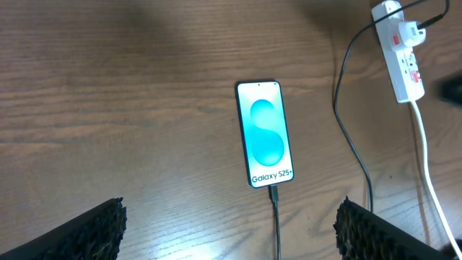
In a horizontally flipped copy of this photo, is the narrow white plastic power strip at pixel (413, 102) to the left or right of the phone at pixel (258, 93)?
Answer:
Left.
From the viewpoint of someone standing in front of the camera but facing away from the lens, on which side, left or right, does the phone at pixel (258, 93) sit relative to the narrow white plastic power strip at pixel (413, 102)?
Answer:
Left.
